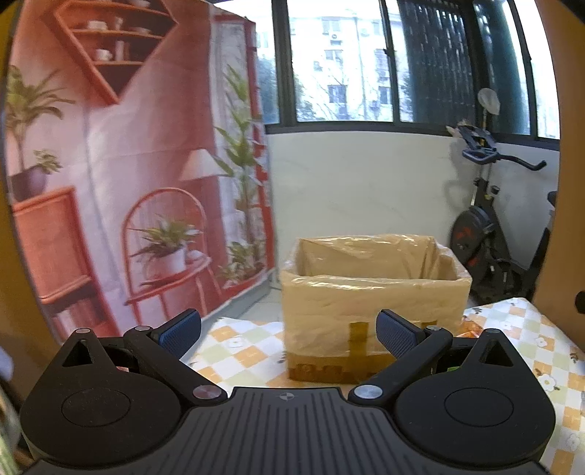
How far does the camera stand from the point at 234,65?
1091mm

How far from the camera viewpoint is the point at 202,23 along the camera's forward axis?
0.853m

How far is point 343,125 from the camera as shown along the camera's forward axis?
1.589m

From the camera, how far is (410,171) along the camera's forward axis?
5.170ft

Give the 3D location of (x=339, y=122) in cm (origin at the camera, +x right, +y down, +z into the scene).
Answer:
(33.2, -80.0, 161.4)

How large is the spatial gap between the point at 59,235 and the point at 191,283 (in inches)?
23.02

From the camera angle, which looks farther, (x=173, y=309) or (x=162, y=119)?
(x=173, y=309)

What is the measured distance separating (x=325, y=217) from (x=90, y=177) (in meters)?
1.359

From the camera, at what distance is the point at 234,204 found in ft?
4.118

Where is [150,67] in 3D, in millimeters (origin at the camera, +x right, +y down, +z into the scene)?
(-493, -641, 728)

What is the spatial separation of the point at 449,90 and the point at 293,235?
61.94 inches

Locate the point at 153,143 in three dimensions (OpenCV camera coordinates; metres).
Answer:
(-0.475, -0.361, 0.827)

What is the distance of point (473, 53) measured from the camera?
1.310m

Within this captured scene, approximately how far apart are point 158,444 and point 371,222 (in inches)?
69.80

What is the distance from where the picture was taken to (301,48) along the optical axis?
146.6 cm

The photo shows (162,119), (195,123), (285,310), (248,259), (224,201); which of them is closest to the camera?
(285,310)

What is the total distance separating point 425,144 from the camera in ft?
4.943

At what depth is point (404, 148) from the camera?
1531 mm

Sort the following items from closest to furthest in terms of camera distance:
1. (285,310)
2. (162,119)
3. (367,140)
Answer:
(285,310)
(162,119)
(367,140)

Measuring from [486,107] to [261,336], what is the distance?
197.9 centimetres

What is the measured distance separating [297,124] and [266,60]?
51.3 cm

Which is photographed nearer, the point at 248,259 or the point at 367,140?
the point at 248,259

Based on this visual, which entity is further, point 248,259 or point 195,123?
point 248,259
